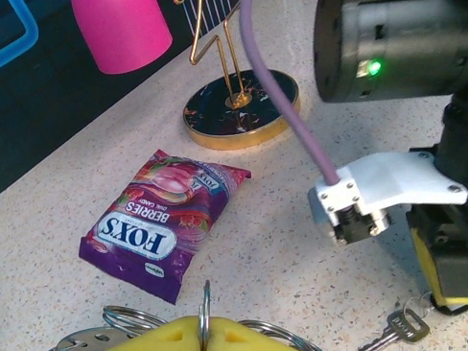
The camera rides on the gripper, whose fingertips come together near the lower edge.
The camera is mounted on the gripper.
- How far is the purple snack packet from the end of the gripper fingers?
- 27.6 centimetres
